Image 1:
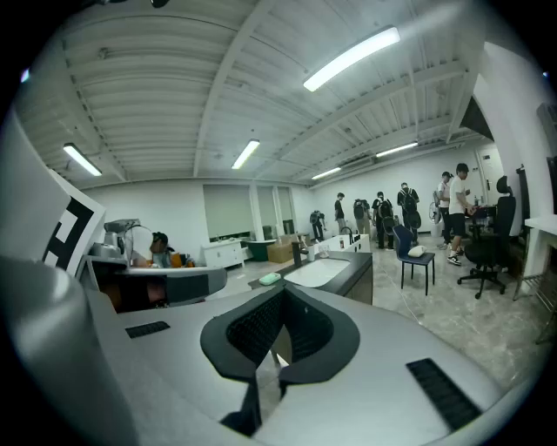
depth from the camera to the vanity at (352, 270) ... 0.7 m
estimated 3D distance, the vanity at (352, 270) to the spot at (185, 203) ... 4.0 m
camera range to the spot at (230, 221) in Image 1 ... 3.9 m
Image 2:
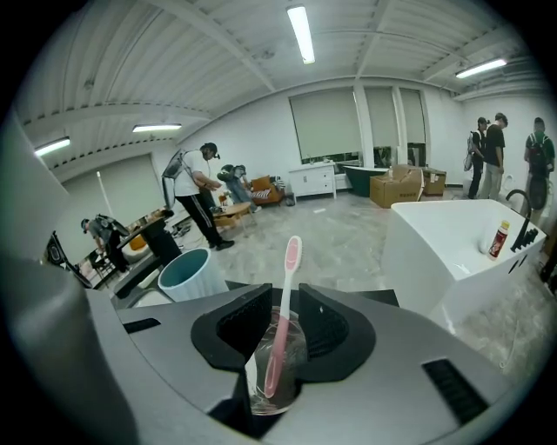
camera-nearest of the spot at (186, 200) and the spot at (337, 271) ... The spot at (337, 271)
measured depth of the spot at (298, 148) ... 3.0 m
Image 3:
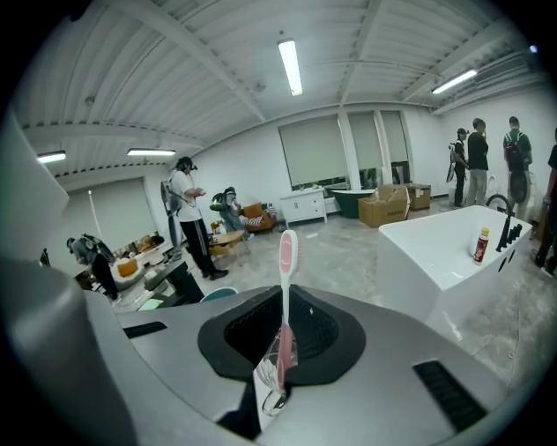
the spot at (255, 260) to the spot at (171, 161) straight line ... 4.4 m
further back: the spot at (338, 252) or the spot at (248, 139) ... The spot at (248, 139)
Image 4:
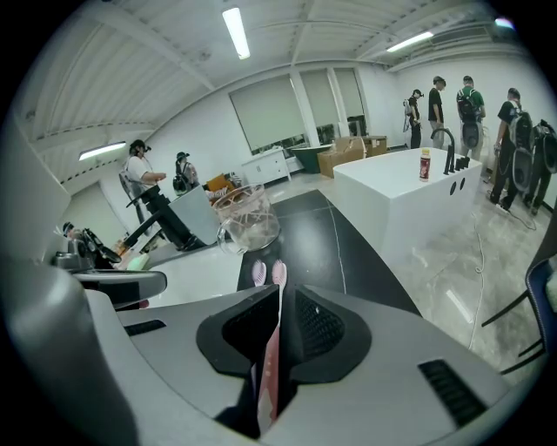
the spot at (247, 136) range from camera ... 2.9 m
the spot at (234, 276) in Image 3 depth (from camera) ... 1.8 m
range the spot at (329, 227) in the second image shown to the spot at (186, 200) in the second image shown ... 1.9 m
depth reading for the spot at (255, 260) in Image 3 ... 2.1 m
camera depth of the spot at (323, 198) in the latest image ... 0.3 m
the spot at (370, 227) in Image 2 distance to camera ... 1.6 m
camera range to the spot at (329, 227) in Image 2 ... 1.8 m
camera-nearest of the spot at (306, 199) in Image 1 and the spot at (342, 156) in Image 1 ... The spot at (342, 156) in Image 1
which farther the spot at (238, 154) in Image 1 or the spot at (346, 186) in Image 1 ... The spot at (346, 186) in Image 1
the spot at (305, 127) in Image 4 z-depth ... 2.9 m
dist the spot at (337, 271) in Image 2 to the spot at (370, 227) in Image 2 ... 0.9 m
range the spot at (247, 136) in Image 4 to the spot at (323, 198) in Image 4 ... 3.5 m
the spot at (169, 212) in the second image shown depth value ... 3.3 m
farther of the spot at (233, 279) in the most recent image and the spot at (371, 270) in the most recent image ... The spot at (233, 279) in the most recent image
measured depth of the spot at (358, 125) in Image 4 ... 2.9 m
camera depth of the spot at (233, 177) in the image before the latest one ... 3.5 m
